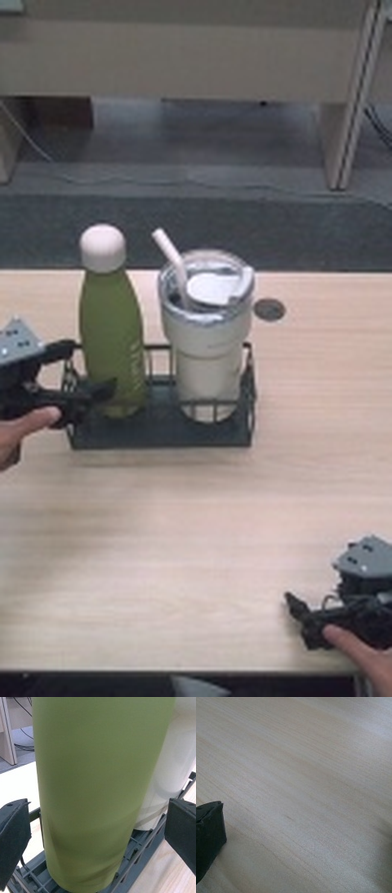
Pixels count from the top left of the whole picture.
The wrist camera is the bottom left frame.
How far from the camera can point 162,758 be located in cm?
16.0

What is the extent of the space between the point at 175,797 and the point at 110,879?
0.364 ft

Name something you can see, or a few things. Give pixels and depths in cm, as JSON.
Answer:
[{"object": "tumbler", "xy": [188, 746], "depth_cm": 15.4}, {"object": "bottle", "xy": [99, 791], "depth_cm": 8.8}]

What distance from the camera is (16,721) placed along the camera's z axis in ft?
5.068

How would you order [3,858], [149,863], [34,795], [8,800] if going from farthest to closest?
[34,795]
[8,800]
[149,863]
[3,858]

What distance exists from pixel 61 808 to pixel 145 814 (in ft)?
0.420

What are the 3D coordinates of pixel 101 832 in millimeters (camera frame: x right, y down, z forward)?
(2, 22, 104)

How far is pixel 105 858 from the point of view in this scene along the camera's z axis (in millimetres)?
121

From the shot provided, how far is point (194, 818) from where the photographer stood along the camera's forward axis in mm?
79

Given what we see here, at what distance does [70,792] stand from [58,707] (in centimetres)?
4.0

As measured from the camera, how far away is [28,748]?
1.956m

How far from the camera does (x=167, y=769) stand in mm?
167

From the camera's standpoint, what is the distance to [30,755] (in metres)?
1.856

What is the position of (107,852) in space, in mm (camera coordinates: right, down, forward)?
(6, 38, 118)

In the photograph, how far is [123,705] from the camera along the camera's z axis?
0.069 metres

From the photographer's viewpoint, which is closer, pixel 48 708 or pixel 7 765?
pixel 48 708

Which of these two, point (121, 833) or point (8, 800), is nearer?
point (121, 833)

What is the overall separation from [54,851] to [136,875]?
5.06 inches
